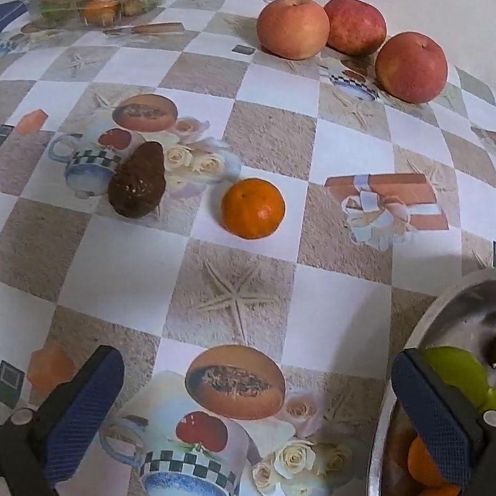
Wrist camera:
Q: If the robot grabbed the dark brown wrinkled avocado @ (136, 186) when it meant to grab the orange @ (253, 203), did it err to the right or left?
A: left
Q: To keep the dark brown wrinkled avocado from colliding with the orange @ (253, 203), which sideways direction in the image should it not be moved, left or right?
A: right
